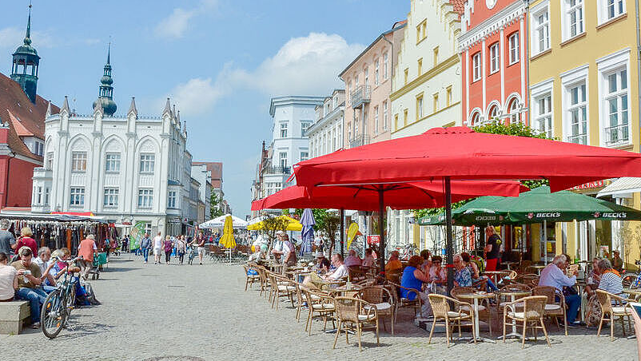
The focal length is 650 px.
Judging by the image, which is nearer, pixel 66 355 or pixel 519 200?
pixel 66 355

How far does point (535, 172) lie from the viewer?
27.9ft

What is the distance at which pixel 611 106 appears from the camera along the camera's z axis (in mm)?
19689

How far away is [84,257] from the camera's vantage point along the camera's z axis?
1942 cm

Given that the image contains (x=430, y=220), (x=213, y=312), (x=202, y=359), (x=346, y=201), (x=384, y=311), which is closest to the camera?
(x=202, y=359)

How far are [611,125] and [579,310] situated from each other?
398 inches

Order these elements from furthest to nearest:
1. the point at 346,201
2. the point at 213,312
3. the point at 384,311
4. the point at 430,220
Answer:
the point at 430,220 > the point at 346,201 > the point at 213,312 > the point at 384,311

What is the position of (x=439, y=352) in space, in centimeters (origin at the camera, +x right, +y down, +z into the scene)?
(160, 230, 871)

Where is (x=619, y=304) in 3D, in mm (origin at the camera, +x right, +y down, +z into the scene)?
(4727, 1964, 10195)

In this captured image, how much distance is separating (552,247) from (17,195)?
52.3 m

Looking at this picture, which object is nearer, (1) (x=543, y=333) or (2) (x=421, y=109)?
(1) (x=543, y=333)

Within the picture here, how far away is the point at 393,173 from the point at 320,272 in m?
7.80

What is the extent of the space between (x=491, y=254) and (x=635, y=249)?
4607mm

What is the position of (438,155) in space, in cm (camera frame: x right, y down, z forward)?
(157, -34, 864)

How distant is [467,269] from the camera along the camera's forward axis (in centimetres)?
1104

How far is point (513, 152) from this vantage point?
28.3 feet

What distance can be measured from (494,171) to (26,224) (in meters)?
25.7

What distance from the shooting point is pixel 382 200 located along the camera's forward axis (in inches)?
547

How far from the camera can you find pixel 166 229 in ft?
207

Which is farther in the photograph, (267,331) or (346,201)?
(346,201)

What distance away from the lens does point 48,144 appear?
2468 inches

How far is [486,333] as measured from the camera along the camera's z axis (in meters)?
10.4

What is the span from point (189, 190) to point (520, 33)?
61172mm
